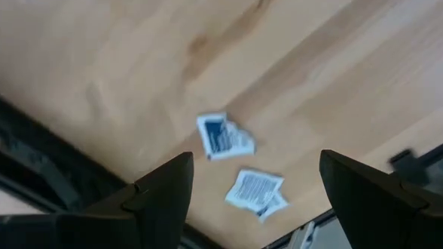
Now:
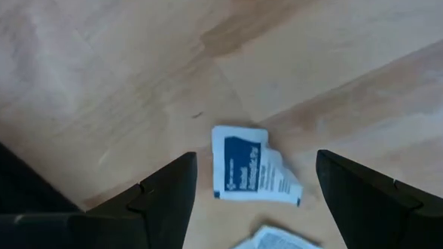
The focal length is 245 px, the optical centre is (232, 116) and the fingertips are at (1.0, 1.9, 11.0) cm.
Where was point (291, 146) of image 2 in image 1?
[240, 118]
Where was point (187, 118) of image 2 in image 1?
[182, 116]
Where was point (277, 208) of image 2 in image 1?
[245, 158]
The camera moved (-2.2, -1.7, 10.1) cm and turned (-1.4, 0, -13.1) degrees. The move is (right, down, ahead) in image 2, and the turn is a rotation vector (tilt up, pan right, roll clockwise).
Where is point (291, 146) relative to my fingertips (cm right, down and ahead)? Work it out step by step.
Match in image 1: (240, 118)
Lens distortion: small
Corrected for the turn = (240, 118) rotated by (1.4, 0, 13.1) degrees = (240, 114)
Shift in x = 240 − 291 = -51 px
Pixels from centre = 240 − 232 = 8 px
Depth = (focal length × move right − pixels from centre × move ahead) ÷ shift = (245 × (-2.2) − 8 × 10.1) ÷ (-51) = (-539 − 80.8) ÷ (-51) = -619.8 ÷ (-51) = 12.2 cm
Right of the camera = (x − centre x) × depth ÷ focal length = (291 − 232) × 12.2 ÷ 245 = 2.9 cm
Down from the camera = (y − centre y) × depth ÷ focal length = (146 − 116) × 12.2 ÷ 245 = 1.5 cm
Offset = (right, down, depth) − fingertips = (2.9, 1.5, 12.2) − (1.0, 1.9, 11.0) = (1.9, -0.4, 1.2) cm
Is that point where the fingertips would close? maybe
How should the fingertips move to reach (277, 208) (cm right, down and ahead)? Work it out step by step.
Match in image 1: (245, 158)
Lens distortion: small
Corrected for the turn = (245, 158) rotated by (1.4, 0, 13.1) degrees = (236, 154)
Shift in y = 154 − 208 = -54 px
Pixels from centre = 154 − 116 = 38 px
Depth = (focal length × move down − pixels from centre × move ahead) ÷ shift = (245 × (-1.7) − 38 × 10.1) ÷ (-54) = (-416.5 − 383.8) ÷ (-54) = -800.3 ÷ (-54) = 14.8 cm
Right of the camera = (x − centre x) × depth ÷ focal length = (277 − 232) × 14.8 ÷ 245 = 2.7 cm
Down from the camera = (y − centre y) × depth ÷ focal length = (208 − 116) × 14.8 ÷ 245 = 5.6 cm
Offset = (right, down, depth) − fingertips = (2.7, 5.6, 14.8) − (1.0, 1.9, 11.0) = (1.7, 3.7, 3.8) cm
Is that point where the fingertips would close? no
